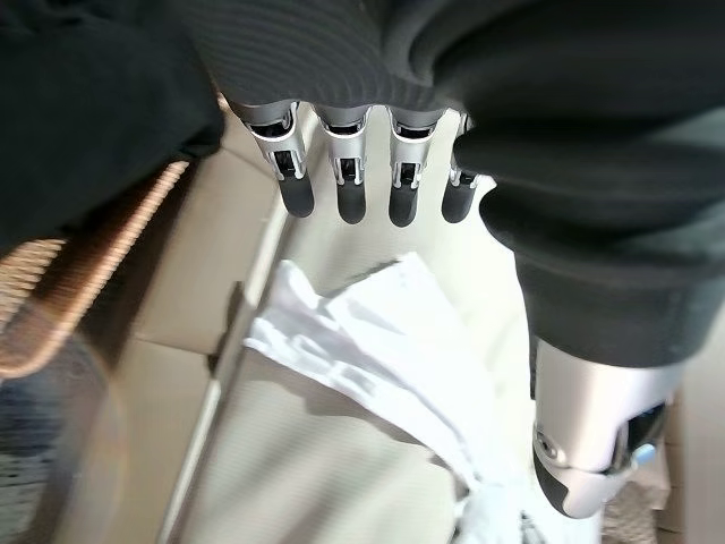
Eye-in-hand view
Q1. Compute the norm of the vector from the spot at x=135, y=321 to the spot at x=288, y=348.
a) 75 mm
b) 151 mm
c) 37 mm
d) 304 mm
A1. b)

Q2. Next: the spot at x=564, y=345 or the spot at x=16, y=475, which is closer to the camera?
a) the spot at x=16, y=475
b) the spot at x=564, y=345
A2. b)

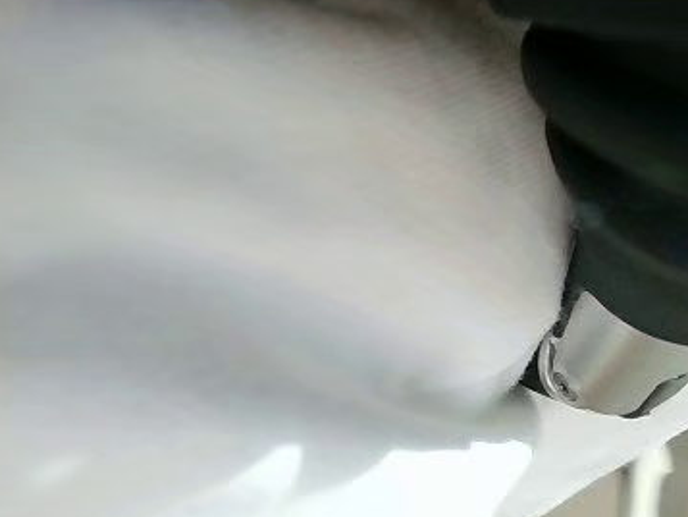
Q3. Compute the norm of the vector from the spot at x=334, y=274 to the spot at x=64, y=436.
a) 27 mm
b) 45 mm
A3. b)

